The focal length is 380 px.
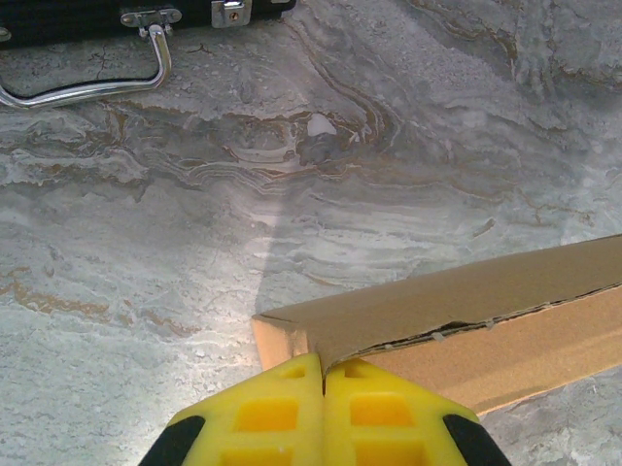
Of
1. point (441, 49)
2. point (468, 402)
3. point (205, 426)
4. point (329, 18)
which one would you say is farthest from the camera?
point (441, 49)

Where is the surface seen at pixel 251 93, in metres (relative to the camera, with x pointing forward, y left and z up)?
(0.270, 0.046, 0.100)

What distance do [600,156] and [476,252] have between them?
0.17m

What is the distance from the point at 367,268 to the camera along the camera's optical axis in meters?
0.27

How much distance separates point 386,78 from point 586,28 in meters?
0.23

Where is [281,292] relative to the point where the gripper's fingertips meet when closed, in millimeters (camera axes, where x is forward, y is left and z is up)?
(156, 24, -3)

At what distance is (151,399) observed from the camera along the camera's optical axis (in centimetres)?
21.9

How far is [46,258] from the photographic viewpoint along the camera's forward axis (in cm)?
22.0

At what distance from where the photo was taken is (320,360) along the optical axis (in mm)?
85

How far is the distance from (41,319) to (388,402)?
22.2 centimetres

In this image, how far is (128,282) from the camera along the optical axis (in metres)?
0.23

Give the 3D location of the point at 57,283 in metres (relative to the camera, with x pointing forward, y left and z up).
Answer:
(0.219, 0.150, -0.029)

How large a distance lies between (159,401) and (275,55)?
245 mm

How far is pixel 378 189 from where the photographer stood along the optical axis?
0.917 feet

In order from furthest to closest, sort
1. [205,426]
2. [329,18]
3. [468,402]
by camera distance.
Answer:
1. [329,18]
2. [468,402]
3. [205,426]

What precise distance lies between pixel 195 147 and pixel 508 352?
0.22m

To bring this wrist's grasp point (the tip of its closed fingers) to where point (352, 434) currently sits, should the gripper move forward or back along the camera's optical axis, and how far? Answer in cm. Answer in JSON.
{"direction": "back", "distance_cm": 3.5}

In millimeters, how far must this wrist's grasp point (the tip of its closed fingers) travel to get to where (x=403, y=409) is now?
29

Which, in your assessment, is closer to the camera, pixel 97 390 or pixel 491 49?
pixel 97 390

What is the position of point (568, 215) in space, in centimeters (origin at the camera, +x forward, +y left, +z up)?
(31.7, -21.2, 1.6)

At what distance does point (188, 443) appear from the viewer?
0.06 meters

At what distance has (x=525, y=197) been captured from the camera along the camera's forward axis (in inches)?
12.20

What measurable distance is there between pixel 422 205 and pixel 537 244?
0.10m

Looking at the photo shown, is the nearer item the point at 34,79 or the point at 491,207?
the point at 34,79

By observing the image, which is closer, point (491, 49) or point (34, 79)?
point (34, 79)

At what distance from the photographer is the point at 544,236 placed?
1.007ft

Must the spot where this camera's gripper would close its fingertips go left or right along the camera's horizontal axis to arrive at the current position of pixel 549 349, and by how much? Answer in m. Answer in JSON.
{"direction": "right", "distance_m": 0.071}
